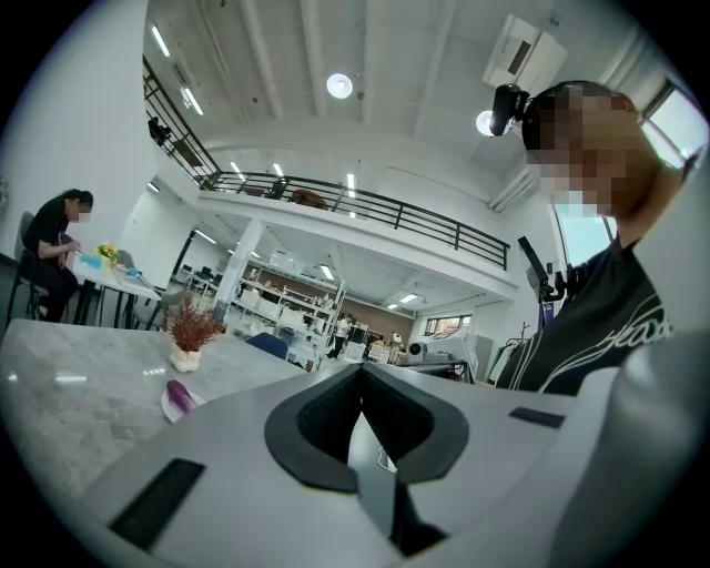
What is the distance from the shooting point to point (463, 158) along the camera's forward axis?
3.473 m

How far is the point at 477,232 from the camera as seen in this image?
3230 mm

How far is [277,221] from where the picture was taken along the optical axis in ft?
9.990

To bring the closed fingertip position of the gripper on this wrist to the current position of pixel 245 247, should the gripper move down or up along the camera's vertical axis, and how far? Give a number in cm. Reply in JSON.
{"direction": "up", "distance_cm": 73.1}

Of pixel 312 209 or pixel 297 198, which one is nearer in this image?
pixel 312 209

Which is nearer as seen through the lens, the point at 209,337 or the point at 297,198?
the point at 209,337

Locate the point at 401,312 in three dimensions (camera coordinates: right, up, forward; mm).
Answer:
(1733, -1181, 6488)

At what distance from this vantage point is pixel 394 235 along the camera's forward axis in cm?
293.7

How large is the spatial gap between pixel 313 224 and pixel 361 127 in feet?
10.488

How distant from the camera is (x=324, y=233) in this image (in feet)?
9.818

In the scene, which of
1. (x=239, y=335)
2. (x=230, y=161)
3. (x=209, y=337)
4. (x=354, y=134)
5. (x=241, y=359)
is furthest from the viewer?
(x=230, y=161)

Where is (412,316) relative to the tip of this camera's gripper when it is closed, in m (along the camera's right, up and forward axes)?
(2.173, -1.309, 6.328)

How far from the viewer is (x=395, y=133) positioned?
3.552 m

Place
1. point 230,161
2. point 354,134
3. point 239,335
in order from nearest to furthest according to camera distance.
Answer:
point 239,335, point 354,134, point 230,161

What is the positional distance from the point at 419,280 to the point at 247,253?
4036 millimetres

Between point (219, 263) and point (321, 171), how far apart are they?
5.496 metres

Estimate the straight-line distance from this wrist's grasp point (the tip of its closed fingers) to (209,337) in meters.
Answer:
0.669

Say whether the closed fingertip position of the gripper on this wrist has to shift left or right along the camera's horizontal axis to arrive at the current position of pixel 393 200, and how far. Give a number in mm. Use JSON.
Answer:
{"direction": "right", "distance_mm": 766}

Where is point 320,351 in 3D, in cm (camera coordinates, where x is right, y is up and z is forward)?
(-62.9, -115.9, 268.2)

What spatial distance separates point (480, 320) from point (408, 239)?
2.807m

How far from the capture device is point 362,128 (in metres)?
3.514

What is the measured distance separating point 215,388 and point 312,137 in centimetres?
582.8

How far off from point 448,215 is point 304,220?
3.241 m

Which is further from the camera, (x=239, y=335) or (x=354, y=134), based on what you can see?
(x=354, y=134)

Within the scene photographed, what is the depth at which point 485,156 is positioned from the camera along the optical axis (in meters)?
3.133

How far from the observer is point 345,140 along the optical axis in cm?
386.1

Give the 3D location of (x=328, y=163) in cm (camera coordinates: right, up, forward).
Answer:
(-94.7, 397.6, 488.1)
